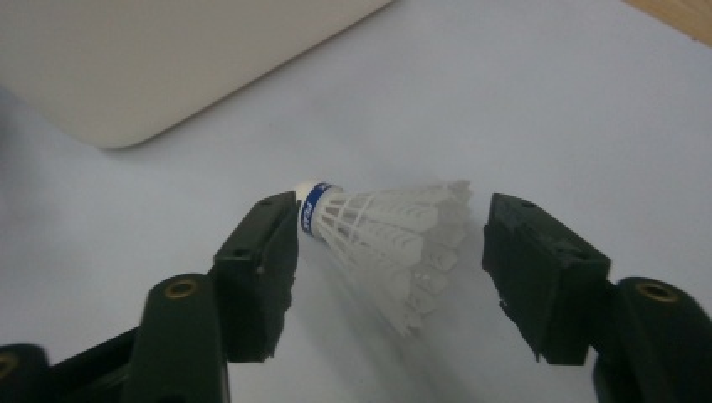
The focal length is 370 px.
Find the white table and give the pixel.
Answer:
[586, 101]

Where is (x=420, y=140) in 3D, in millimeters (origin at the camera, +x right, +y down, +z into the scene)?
(37, -34, 206)

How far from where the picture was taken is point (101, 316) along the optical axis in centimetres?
16.4

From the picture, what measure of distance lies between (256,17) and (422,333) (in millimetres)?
171

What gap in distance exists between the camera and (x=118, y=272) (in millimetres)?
173

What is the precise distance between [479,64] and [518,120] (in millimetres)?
47

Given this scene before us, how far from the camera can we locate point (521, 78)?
0.23 meters

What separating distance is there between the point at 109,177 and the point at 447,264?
18.3 centimetres

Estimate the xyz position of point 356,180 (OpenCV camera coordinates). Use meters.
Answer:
(0.001, -0.011, 0.194)

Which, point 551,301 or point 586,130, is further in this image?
point 586,130

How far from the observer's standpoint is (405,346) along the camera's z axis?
158 mm

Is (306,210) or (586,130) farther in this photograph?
(586,130)

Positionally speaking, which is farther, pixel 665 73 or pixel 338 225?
pixel 665 73

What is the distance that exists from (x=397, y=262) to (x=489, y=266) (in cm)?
3.4

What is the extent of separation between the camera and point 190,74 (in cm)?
18.2

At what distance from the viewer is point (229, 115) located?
0.703 ft

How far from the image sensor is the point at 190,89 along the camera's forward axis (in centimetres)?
18.9

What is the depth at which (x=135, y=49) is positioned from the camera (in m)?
0.15

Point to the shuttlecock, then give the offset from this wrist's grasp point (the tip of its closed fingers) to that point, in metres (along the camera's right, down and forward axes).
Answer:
[383,244], offset (0.001, 0.009, 0.016)
